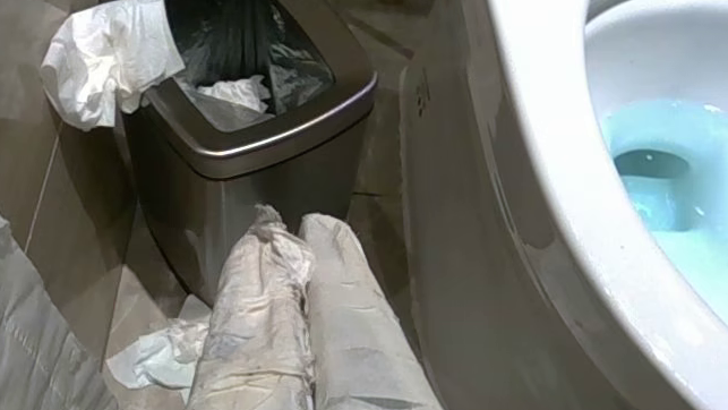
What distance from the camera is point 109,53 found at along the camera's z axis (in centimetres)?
57.9

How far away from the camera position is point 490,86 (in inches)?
18.89

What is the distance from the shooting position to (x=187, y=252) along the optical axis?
2.283 feet

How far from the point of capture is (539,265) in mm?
423

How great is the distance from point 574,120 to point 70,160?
1.313ft

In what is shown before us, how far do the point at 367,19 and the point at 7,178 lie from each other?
782 mm

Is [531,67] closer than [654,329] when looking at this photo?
No

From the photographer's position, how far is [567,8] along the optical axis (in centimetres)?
49.8

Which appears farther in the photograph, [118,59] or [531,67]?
[118,59]

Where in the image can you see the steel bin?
[245,108]

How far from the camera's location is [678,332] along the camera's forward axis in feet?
1.238

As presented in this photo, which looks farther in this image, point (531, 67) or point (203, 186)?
point (203, 186)

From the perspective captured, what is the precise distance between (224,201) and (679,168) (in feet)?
1.265

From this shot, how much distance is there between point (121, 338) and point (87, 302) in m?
0.098

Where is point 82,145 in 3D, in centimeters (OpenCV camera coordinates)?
(-25.2, -5.5, 63.6)

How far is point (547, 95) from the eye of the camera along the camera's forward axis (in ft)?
1.494

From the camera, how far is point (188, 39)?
70.2cm

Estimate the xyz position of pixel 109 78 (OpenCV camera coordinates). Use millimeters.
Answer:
(-202, -101, 570)
